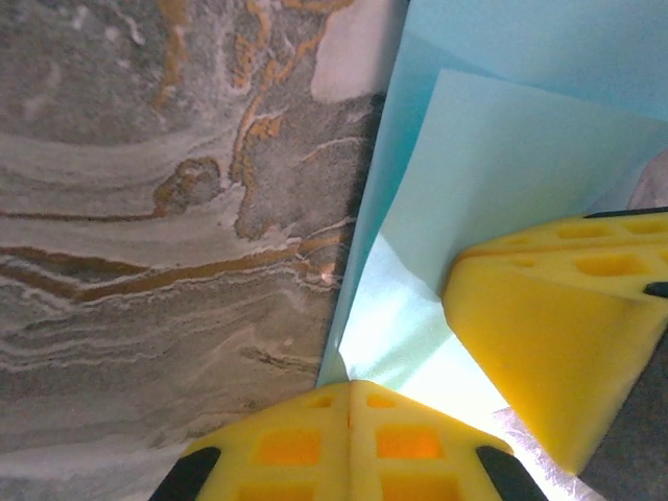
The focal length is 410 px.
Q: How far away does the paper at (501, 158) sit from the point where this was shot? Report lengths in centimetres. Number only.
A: 8.4
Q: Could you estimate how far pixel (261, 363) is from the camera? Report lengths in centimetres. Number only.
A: 7.6
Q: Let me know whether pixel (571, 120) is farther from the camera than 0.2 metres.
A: no
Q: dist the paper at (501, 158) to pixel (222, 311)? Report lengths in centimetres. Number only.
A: 6.2
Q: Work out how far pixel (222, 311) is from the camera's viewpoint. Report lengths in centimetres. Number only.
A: 6.7
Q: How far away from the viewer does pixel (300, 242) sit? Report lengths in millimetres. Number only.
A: 69
